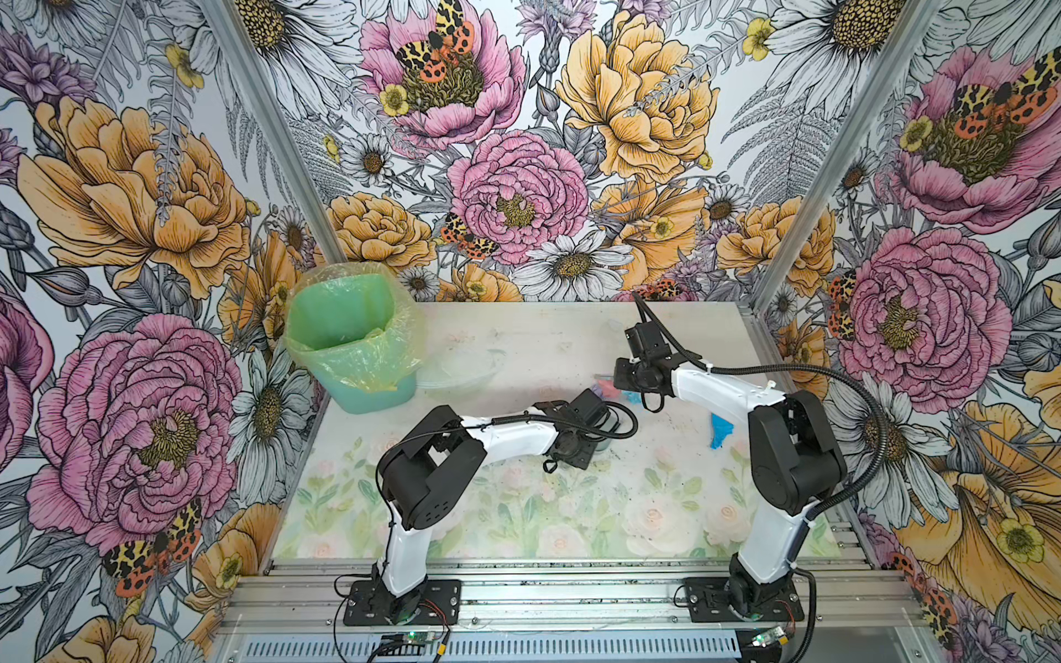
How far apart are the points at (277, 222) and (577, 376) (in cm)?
75.6
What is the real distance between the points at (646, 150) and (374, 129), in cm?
58.5
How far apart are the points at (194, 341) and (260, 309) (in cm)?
16.4
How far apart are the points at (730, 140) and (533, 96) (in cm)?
43.5
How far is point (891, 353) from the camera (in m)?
0.820
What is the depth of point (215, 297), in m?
0.711
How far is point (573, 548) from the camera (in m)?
0.820
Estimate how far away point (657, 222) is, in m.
1.070
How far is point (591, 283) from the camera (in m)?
1.215
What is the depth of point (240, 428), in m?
0.777
